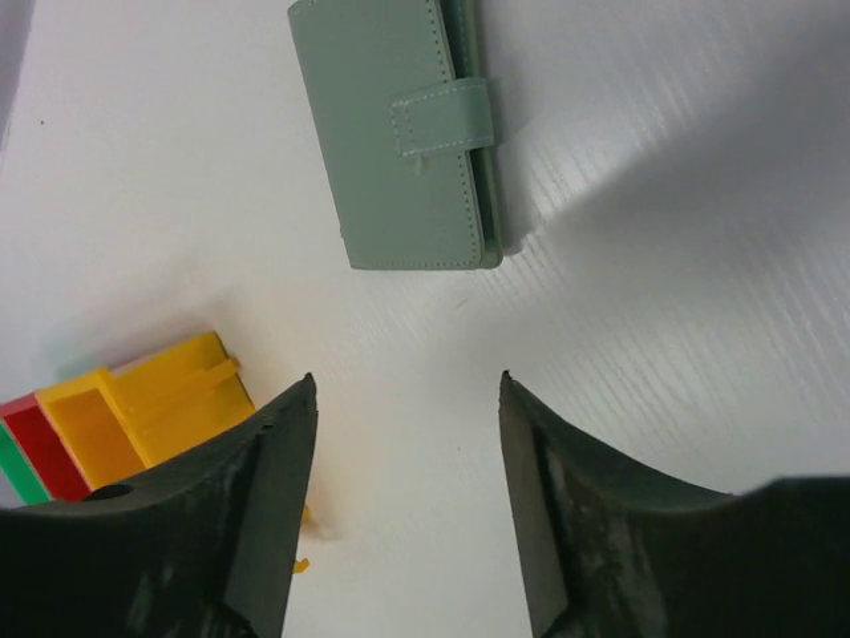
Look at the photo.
Input: How far must I translate sideways so my jaws align with the yellow bin near (x=130, y=418) in m?
Output: 0.158 metres to the left
Input: How distant is the card holder near (x=391, y=67) from the gripper fingertips in m?
Output: ~0.113 metres
Input: Give the depth of the yellow bin near (x=130, y=418) relative to the camera. Measure in m.
Output: ~0.285 metres
